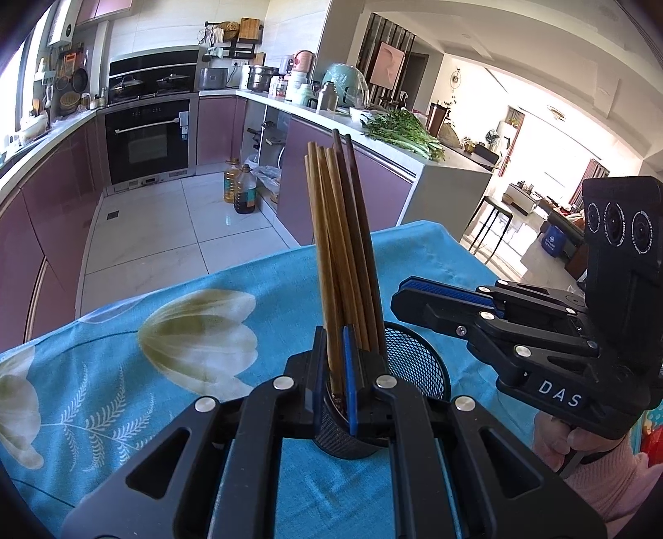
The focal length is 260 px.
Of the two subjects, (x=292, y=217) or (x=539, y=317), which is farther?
(x=292, y=217)

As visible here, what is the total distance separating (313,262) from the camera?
0.33 meters

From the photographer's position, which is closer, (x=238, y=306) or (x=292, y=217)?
(x=238, y=306)

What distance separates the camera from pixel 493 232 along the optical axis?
284.4 centimetres

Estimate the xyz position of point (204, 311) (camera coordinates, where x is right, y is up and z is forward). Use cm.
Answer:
(-13.6, -4.6, 24.0)

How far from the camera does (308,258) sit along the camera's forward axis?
334mm

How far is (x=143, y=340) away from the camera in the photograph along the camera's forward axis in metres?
0.19

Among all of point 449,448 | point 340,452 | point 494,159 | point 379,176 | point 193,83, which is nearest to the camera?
point 449,448

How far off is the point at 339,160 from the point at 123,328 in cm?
25.2

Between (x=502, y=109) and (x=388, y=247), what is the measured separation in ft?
21.67

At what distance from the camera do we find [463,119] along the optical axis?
3944 mm

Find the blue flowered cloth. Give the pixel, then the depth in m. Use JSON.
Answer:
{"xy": [166, 353], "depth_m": 0.199}

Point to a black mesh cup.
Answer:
(414, 357)

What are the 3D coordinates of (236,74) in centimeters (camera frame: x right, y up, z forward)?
(-97.3, 193.2, 186.9)

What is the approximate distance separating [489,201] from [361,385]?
249.0 cm

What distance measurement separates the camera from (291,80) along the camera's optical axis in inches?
53.42

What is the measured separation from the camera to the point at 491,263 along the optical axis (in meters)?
2.46

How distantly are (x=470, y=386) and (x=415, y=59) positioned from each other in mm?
4514

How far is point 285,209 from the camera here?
141.8 centimetres
